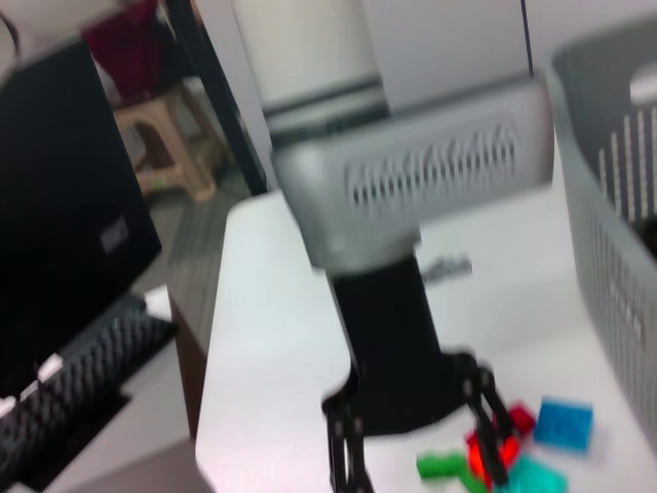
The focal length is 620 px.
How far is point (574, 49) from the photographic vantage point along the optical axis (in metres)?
0.413

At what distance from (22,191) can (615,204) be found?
2.091 ft

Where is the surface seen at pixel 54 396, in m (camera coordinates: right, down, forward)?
(-0.375, 0.196, 0.841)

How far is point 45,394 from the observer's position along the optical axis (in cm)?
83.6

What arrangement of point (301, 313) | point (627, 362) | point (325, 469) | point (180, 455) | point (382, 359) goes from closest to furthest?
point (382, 359), point (627, 362), point (325, 469), point (301, 313), point (180, 455)

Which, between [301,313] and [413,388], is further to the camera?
[301,313]

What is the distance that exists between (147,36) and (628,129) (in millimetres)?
2088

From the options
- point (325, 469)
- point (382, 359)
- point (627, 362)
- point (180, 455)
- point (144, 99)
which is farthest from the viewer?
point (144, 99)

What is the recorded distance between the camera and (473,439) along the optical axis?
407 millimetres

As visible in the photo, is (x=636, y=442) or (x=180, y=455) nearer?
(x=636, y=442)

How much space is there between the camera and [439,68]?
32.27 inches

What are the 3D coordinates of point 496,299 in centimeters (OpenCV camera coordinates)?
(13.4, 4.1, 51.9)

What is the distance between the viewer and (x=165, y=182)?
8.271 ft

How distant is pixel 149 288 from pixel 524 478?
188.5cm

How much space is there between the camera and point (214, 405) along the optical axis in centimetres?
52.2

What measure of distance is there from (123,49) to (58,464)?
178.1 centimetres

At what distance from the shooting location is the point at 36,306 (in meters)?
0.792

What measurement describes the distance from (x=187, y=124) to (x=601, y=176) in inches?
100.15

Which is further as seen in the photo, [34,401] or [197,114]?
[197,114]

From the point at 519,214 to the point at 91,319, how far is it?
0.603 m

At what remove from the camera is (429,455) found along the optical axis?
417 mm

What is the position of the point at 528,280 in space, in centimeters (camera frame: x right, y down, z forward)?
(16.3, 2.5, 52.5)

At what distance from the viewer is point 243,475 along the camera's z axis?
454mm
